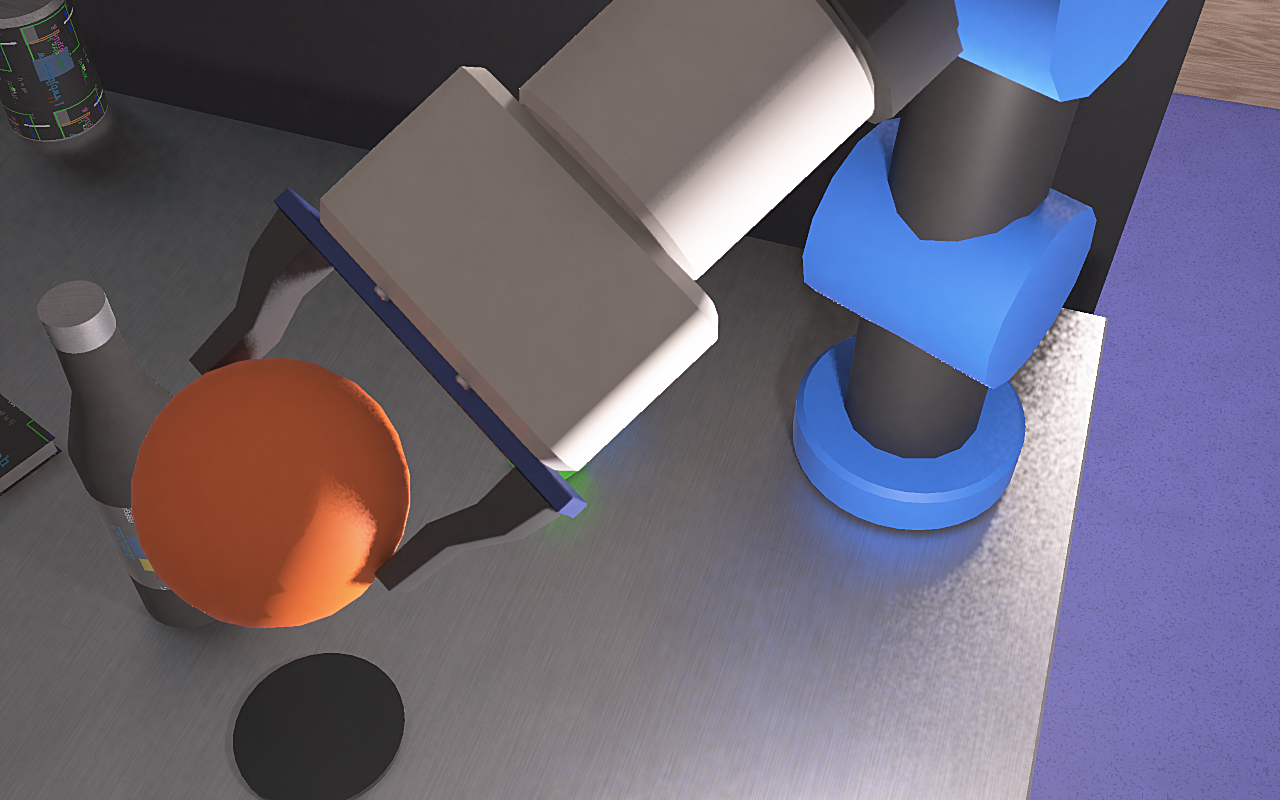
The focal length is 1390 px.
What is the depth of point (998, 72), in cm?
38.8
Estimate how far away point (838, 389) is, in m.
0.856
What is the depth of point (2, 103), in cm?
104.7
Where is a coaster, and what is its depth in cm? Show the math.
Location: (319, 729)
Edge pixels: (235, 726), (405, 726)
Size in pixels = 405 − 235 = 170 px
True size ≈ 9.1 cm
Depth = focal length × true size ÷ size in pixels = 1390 × 9.1 ÷ 170 = 74.4 cm
